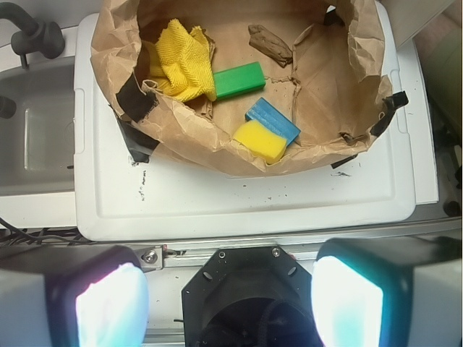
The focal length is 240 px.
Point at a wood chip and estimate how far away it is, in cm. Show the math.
Position in the image: (269, 43)
Edges: (248, 30), (292, 60)
Span in the image = √((292 − 248)² + (60 − 30)²) = 53 px
Physical span ≈ 6.7 cm
Distance from the camera = focal length × physical span ÷ span in the image = 240 × 6.7 ÷ 53 = 30.3 cm
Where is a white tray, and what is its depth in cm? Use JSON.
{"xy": [239, 199], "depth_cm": 28.4}
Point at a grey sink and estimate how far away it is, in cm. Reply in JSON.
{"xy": [37, 137], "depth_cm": 37.9}
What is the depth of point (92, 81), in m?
0.294
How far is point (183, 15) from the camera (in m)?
0.286
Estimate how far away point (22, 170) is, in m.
0.367
